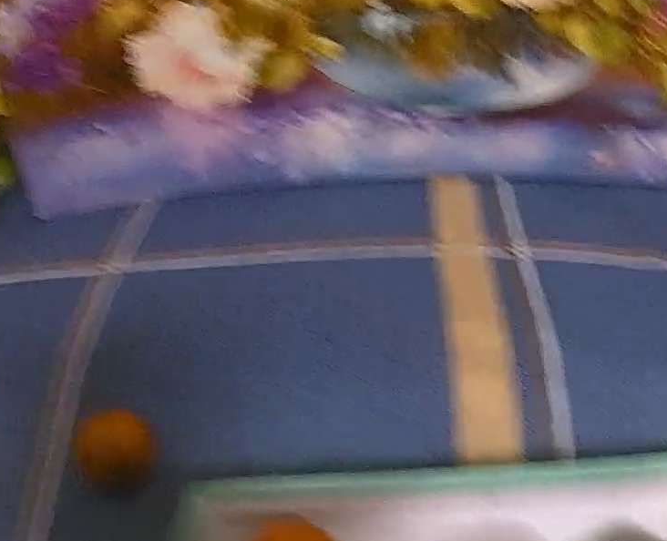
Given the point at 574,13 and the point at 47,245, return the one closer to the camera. The point at 574,13.
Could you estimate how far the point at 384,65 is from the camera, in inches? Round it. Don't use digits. Thirteen inches.
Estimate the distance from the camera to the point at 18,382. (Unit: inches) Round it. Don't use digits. Eleven inches.
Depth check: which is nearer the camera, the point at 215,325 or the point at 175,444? The point at 175,444.
